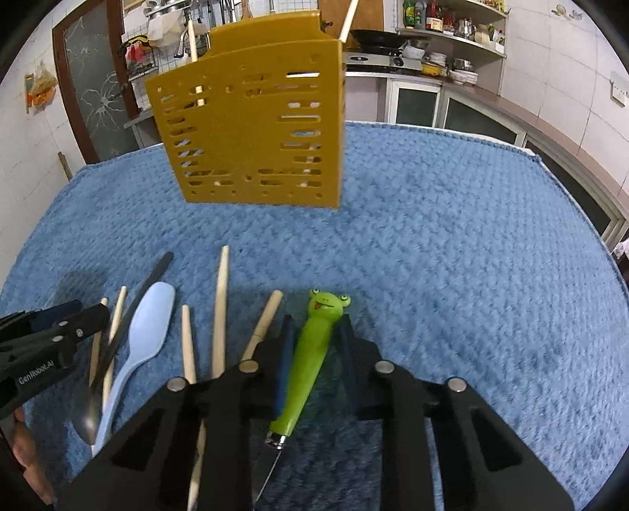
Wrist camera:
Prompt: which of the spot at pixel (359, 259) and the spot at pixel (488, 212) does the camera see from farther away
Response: The spot at pixel (488, 212)

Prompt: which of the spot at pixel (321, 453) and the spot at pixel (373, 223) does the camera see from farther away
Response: The spot at pixel (373, 223)

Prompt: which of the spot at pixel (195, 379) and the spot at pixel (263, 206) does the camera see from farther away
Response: The spot at pixel (263, 206)

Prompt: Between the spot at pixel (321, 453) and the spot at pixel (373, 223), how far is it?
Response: 154 millimeters

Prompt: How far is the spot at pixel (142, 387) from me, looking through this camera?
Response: 101 millimeters

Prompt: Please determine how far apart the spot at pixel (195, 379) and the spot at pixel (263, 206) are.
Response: 143 millimeters

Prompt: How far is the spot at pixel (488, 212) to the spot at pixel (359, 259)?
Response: 149 millimeters

